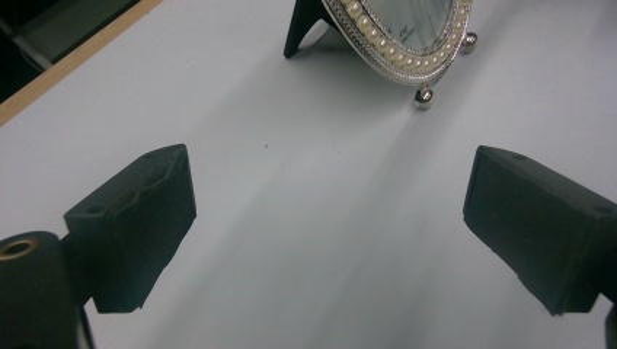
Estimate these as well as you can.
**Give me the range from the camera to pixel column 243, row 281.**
15.2 centimeters.

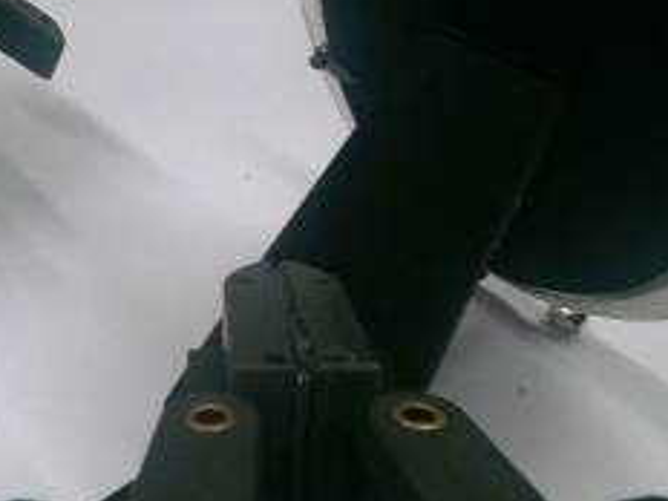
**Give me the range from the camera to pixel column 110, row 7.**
38.3 centimeters.

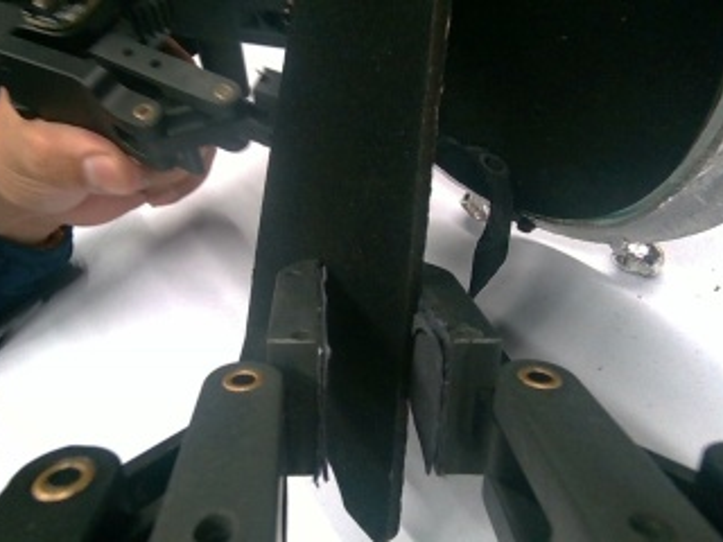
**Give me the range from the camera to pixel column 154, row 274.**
24.3 centimeters.

